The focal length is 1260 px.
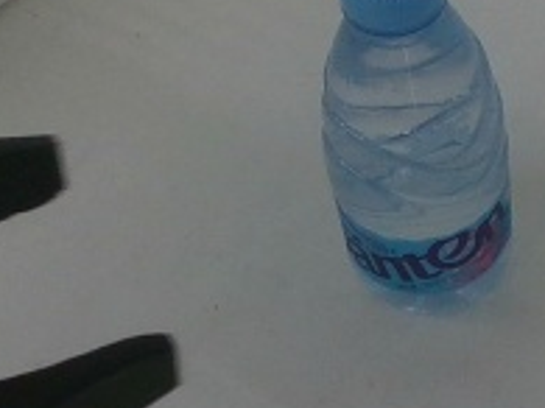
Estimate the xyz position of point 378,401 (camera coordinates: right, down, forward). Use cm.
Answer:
(3.9, 7.3, 46.6)

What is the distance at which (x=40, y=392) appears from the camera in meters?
0.304

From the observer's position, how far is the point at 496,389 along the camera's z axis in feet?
1.516

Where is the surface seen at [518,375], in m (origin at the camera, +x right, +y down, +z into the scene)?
(0.092, 0.064, 0.464)

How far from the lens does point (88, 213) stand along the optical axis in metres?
0.537

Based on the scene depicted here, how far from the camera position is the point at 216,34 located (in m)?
0.587

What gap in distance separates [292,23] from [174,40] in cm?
5.4

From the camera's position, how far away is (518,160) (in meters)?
0.522

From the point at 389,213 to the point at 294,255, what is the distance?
0.084m

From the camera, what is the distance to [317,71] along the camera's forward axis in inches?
22.29

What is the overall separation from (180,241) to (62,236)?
0.161 ft

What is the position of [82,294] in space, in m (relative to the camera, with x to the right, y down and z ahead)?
(-0.075, 0.036, 0.513)

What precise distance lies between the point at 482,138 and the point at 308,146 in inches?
5.33

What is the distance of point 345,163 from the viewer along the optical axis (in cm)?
42.8

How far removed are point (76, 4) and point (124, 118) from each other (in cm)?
7.7

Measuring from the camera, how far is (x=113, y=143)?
0.556 metres

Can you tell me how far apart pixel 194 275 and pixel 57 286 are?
2.15 inches

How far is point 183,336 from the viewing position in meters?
0.495
